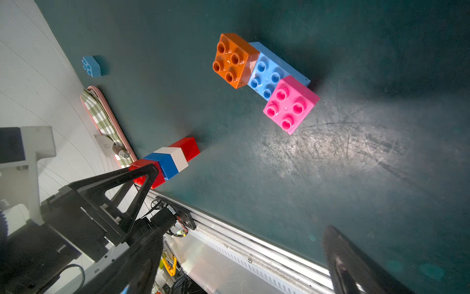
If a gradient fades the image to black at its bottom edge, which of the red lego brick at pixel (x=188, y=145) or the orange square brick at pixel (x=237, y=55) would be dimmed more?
The red lego brick.
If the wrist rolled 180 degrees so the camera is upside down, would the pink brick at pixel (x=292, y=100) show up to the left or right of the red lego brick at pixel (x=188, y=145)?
Left.
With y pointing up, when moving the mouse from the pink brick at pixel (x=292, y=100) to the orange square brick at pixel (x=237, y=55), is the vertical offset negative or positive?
Positive.
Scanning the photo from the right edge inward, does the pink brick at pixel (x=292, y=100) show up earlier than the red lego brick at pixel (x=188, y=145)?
Yes.
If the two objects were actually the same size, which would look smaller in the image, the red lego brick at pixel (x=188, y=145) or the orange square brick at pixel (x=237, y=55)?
The red lego brick.
